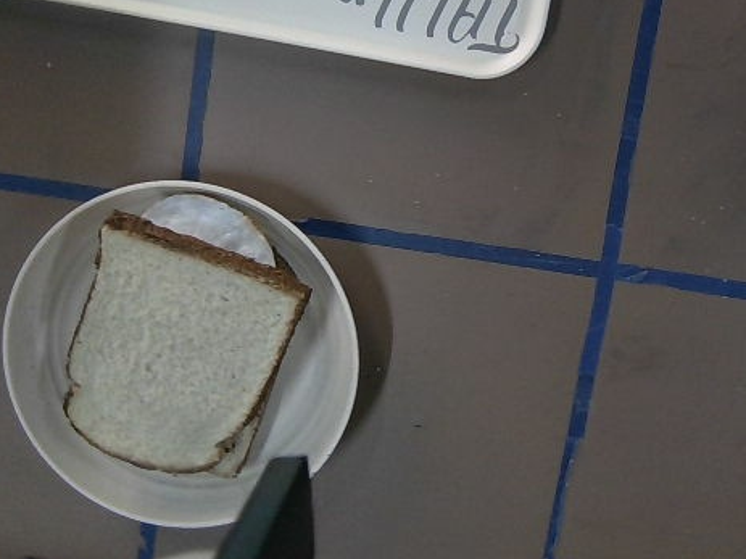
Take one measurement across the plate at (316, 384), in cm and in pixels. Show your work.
Real size ≈ 20.1 cm
Opposite edges: (30, 437), (327, 262)
Size in the image = √((327 − 30)² + (437 − 262)²) = 345 px
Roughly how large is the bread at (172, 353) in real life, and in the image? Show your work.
Real size ≈ 10.3 cm
Opposite edges: (82, 321), (268, 388)
Size in the image = √((268 − 82)² + (388 − 321)²) = 198 px
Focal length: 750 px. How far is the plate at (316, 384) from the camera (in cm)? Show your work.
Distance from the camera = focal length × real size ÷ size in the image = 750 × 20.1 ÷ 345 = 43.7 cm
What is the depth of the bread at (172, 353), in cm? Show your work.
Distance from the camera = focal length × real size ÷ size in the image = 750 × 10.3 ÷ 198 = 39.0 cm
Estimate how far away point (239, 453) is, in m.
0.428
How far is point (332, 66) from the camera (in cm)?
42.1
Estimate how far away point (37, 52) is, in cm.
42.4
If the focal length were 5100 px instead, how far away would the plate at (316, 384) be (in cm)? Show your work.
Distance from the camera = focal length × real size ÷ size in the image = 5100 × 20.1 ÷ 345 = 297.1 cm
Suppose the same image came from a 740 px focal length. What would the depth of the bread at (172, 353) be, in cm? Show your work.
Distance from the camera = focal length × real size ÷ size in the image = 740 × 10.3 ÷ 198 = 38.5 cm
